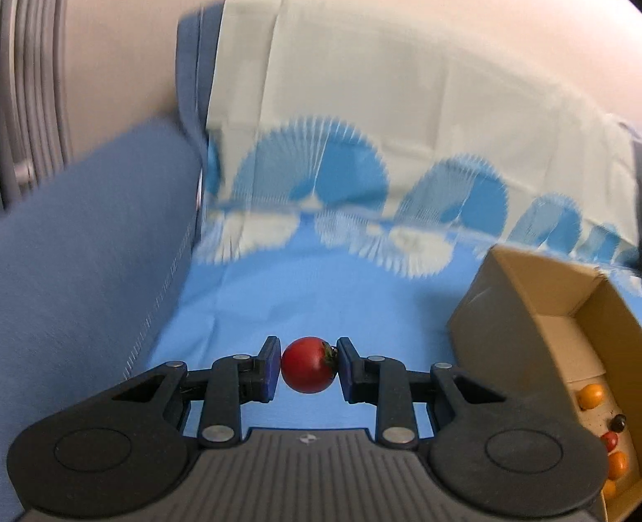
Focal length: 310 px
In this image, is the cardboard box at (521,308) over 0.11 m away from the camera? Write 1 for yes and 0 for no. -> 1
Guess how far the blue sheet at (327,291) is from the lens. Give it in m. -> roughly 0.413 m
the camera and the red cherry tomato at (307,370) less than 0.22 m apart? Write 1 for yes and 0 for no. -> 1
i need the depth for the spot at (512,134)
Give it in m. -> roughly 0.508 m
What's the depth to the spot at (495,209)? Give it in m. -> roughly 0.577 m
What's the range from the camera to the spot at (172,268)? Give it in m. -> roughly 0.354 m
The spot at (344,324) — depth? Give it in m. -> roughly 0.374 m
